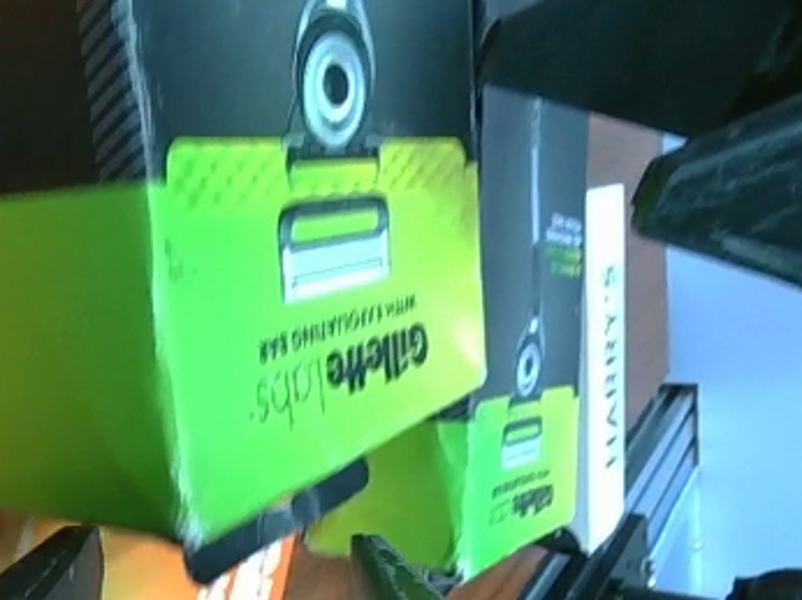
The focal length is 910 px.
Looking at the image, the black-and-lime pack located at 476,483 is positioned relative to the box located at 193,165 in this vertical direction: down.
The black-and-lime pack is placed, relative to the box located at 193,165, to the right in this shot.
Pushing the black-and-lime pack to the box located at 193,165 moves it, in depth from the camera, closer
